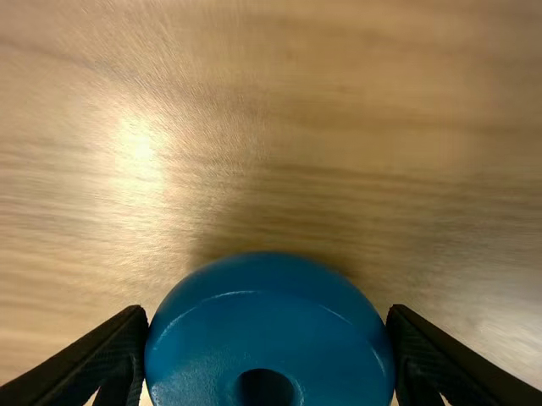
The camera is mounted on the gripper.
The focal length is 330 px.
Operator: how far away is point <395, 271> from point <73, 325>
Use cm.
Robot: 12.2 cm
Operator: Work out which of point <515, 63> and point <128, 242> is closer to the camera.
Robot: point <515, 63>
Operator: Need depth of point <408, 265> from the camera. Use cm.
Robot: 10.4 cm
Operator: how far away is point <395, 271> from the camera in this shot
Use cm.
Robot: 10.6 cm
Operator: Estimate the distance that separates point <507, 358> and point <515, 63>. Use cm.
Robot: 9.6 cm
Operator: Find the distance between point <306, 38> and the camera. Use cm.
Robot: 8.6 cm
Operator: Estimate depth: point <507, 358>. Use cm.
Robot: 11.2 cm
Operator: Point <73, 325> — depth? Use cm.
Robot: 12.7 cm
